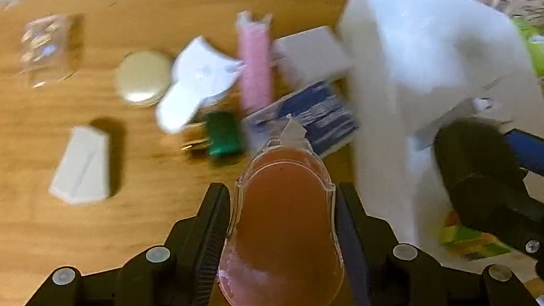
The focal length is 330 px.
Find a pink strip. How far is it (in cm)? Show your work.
Pixel: (254, 62)
Opposite edges: (241, 63), (272, 61)
Size in pixels = sqrt((272 - 241)^2 + (63 - 61)^2) = 31 px
Physical size: about 2.8 cm
Distance = focal length * physical size / size in pixels = 330 * 2.8 / 31 = 29.8 cm
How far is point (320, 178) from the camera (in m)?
0.114
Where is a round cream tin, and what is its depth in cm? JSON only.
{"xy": [143, 78], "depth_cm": 26.1}
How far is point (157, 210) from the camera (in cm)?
23.3
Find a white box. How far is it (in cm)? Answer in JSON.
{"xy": [82, 165], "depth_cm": 20.8}
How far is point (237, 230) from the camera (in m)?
0.111
